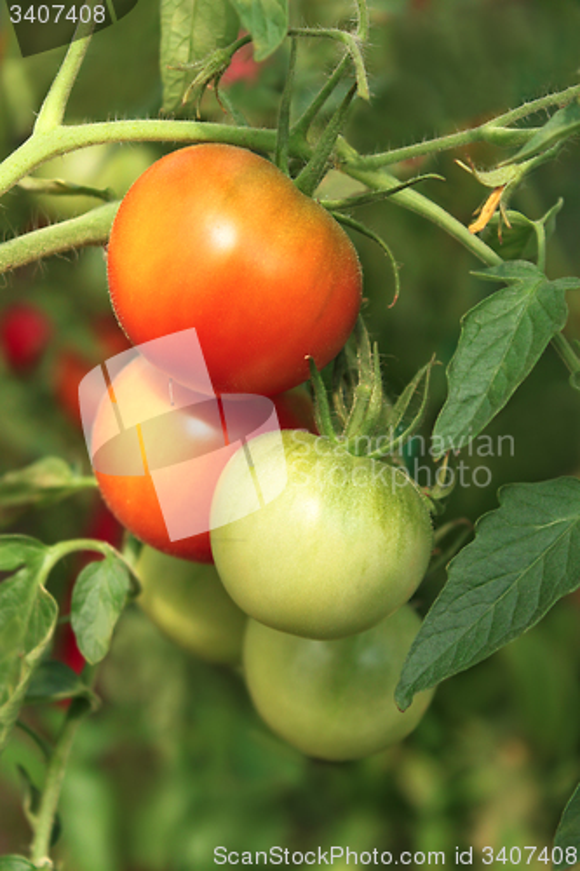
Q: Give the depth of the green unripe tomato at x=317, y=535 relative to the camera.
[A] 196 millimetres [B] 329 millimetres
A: B
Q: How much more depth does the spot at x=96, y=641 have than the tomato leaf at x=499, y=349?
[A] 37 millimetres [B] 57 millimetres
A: B
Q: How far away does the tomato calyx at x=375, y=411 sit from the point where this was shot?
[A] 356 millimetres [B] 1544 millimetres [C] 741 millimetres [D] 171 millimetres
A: A
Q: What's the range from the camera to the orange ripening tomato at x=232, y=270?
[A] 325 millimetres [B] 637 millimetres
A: A
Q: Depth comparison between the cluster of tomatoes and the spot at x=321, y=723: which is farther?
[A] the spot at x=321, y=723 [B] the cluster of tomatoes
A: A
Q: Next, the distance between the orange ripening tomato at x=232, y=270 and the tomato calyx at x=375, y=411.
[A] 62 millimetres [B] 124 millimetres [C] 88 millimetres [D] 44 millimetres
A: A
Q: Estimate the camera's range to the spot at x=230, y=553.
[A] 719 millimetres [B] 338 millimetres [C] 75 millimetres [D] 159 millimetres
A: B
